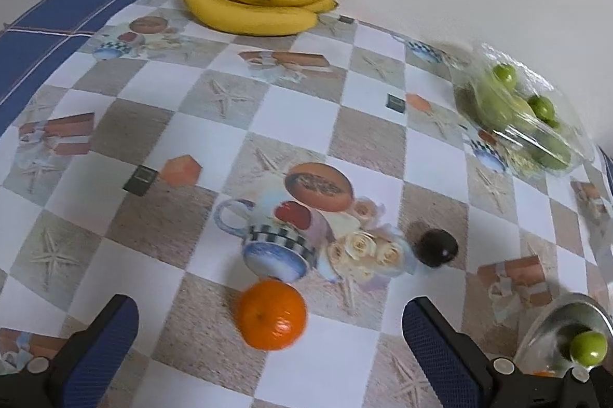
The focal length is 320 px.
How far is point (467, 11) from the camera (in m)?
0.303
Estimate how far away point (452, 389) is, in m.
0.069
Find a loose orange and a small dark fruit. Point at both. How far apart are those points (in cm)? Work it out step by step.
Loose orange: at (271, 315), depth ≈ 15.9 cm
Small dark fruit: at (436, 248), depth ≈ 19.8 cm
Offset in the image plane ≈ 11.8 cm
Depth offset = 19.8 − 15.9 = 3.9 cm
Straight-line distance = √(offset in the image plane² + depth offset²) = √(11.8² + 3.9²) = 12.4 cm
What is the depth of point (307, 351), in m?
0.180
